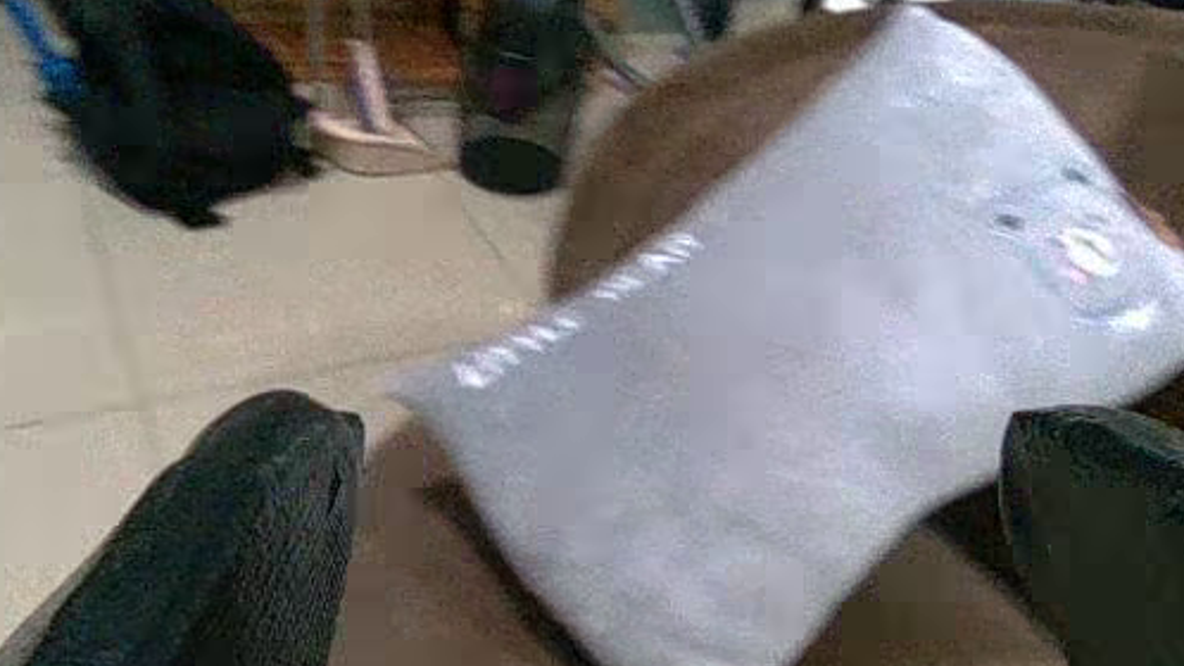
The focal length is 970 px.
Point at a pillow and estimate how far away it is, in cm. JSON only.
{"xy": [700, 445], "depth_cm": 46.4}
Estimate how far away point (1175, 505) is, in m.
0.075
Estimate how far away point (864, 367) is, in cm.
47.2
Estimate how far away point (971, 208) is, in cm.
50.0
